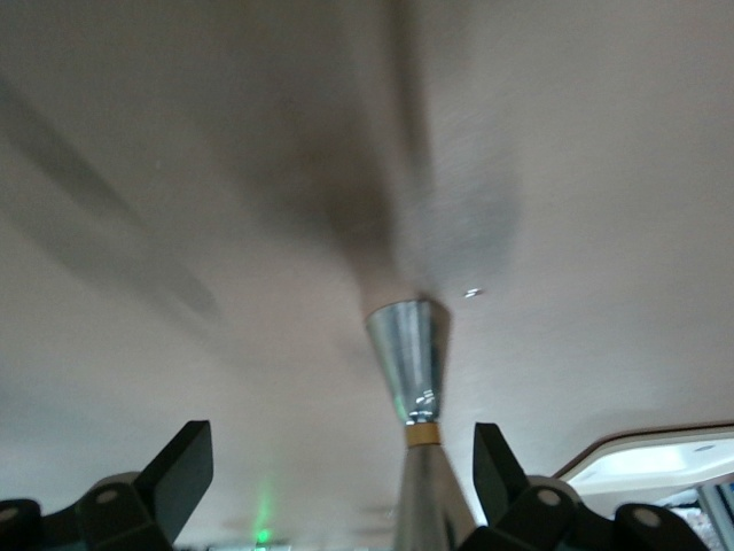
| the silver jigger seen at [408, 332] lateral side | Right |
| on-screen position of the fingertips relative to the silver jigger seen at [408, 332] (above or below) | Below |
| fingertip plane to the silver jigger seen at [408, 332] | 2.4 cm |
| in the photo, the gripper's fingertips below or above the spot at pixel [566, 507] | Above |
